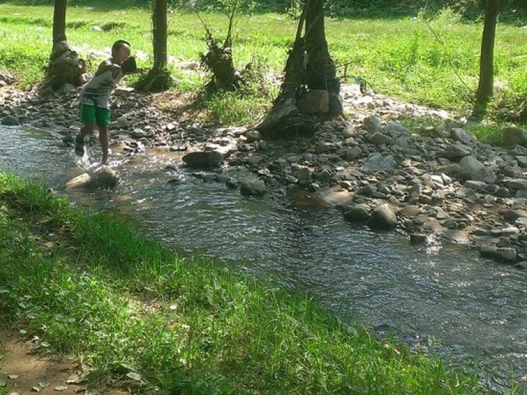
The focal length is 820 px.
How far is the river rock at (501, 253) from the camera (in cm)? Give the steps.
Opposite edges: (479, 253), (518, 256)
Real size ≈ 37.6 cm
Size in the image = √((518 − 479)² + (256 − 253)²) = 39 px
Distance from the camera = focal length × real size ÷ size in the image = 820 × 37.6 ÷ 39 = 790.6 cm
